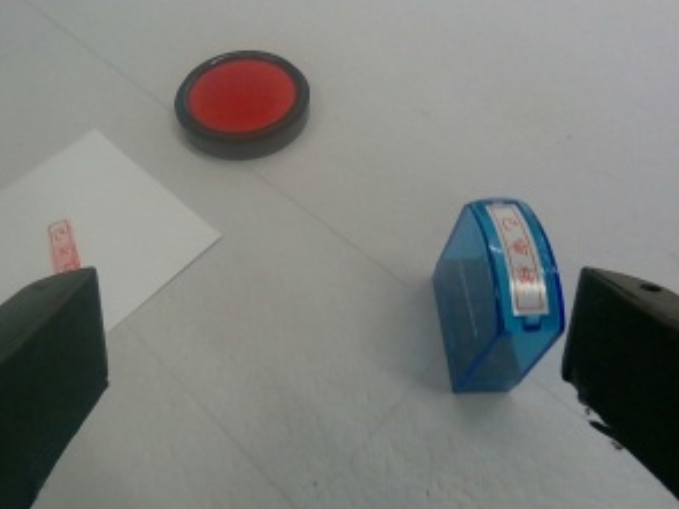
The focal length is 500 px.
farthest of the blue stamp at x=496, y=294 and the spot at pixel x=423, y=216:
the spot at pixel x=423, y=216
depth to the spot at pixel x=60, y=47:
11.4 inches
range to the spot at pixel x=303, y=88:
10.0 inches
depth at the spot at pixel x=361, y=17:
12.1 inches
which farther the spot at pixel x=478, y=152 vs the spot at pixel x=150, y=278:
the spot at pixel x=478, y=152
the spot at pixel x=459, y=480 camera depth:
6.7 inches
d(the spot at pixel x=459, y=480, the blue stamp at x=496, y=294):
2.7 inches
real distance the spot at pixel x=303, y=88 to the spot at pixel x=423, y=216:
3.6 inches
